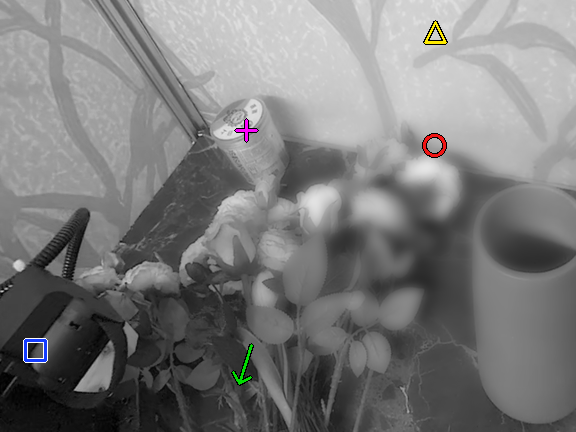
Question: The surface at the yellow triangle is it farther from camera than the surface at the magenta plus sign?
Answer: No

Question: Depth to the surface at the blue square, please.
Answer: 373 mm

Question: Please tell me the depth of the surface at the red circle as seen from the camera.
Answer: 669 mm

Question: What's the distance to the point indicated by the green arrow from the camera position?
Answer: 523 mm

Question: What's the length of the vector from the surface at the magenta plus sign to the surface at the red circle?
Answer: 252 mm

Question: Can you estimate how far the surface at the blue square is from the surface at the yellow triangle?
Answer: 462 mm

